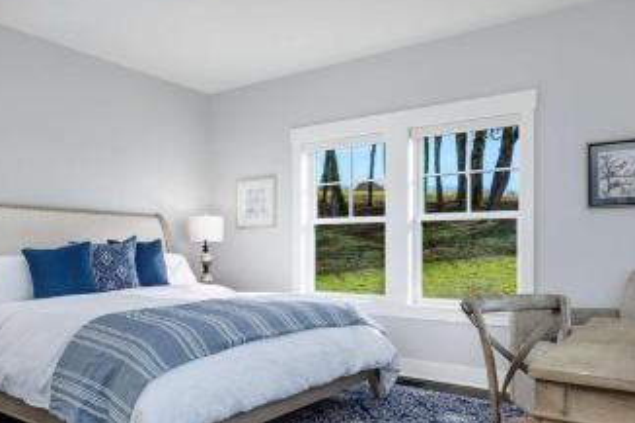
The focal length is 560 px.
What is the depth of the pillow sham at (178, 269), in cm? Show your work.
Edges: (167, 276), (196, 276)
Physical size ~ 25.2 cm
Apparent size = 196 - 167 = 29 px
Distance from the camera = focal length * physical size / apparent size = 560 * 25.2 / 29 = 486.6 cm
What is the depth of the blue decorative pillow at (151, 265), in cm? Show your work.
Edges: (148, 241), (153, 286)
Physical size ~ 36.2 cm
Apparent size = sqrt((153 - 148)**2 + (286 - 241)**2) = 45 px
Distance from the camera = focal length * physical size / apparent size = 560 * 36.2 / 45 = 450.5 cm
